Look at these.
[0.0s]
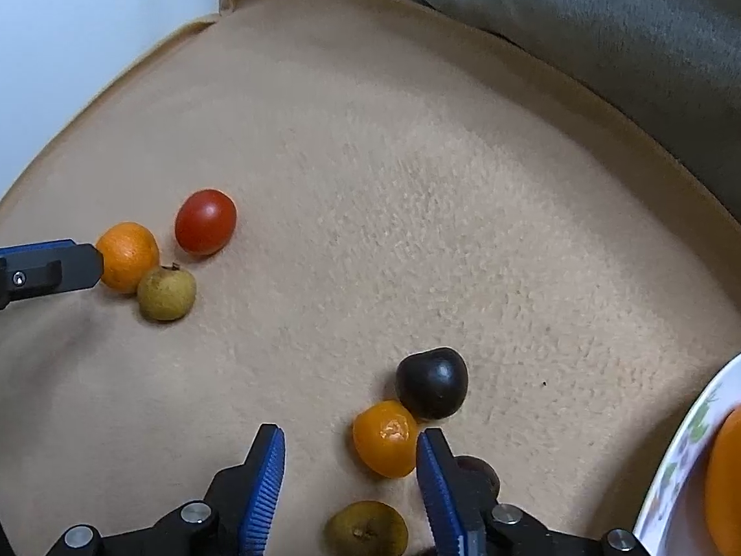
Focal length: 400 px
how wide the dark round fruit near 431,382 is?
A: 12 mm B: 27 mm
B: 27 mm
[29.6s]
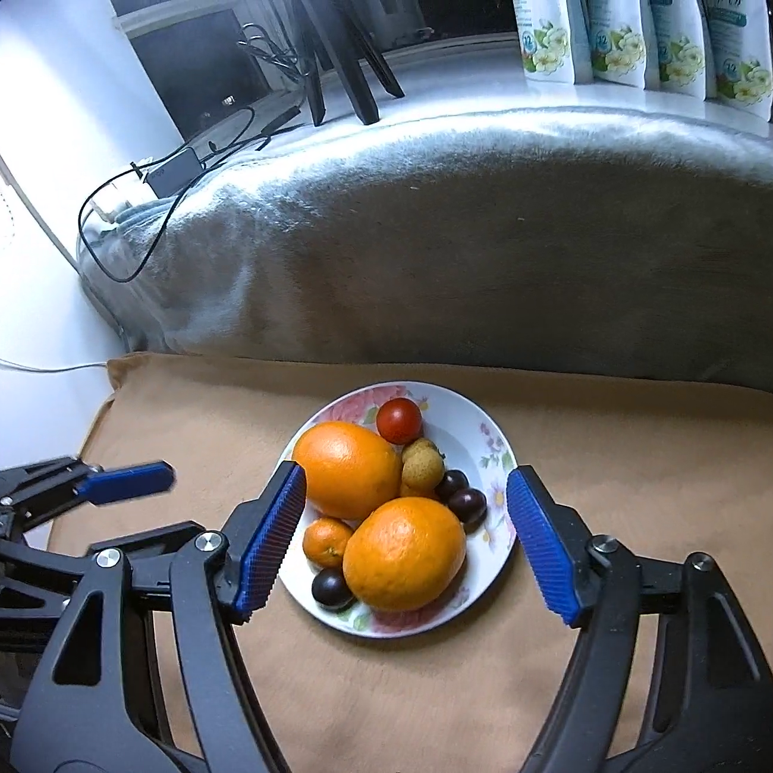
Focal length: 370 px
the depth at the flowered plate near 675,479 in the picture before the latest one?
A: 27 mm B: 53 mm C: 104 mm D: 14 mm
C: 104 mm
